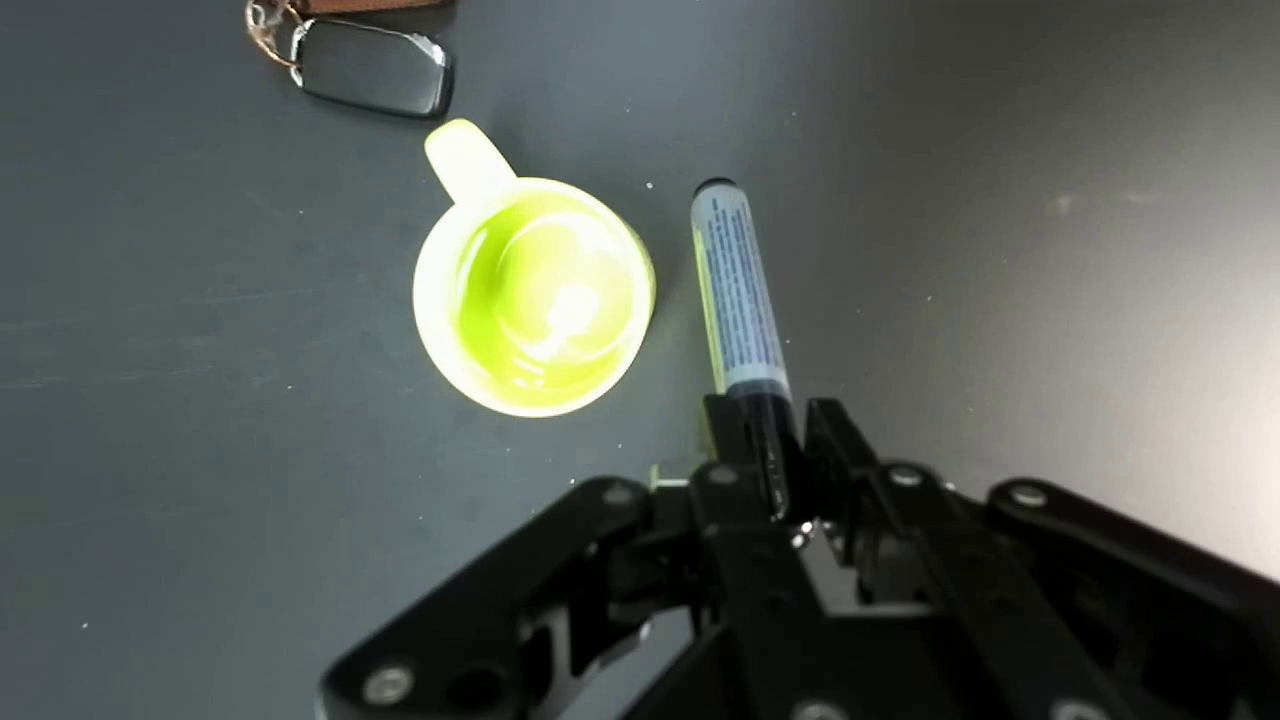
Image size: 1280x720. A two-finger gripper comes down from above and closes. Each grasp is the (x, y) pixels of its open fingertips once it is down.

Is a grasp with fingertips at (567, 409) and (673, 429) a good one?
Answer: No

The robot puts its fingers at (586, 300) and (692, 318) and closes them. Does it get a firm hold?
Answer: Yes

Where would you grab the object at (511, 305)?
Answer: [[465, 183], [666, 256]]

